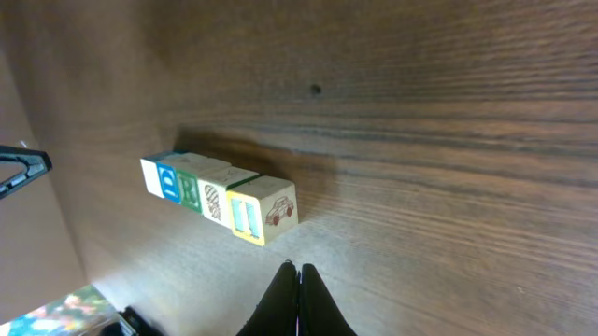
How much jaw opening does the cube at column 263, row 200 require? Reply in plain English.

Looks like 3.9cm.

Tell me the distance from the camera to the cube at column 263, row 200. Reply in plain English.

It's 16.6cm away.

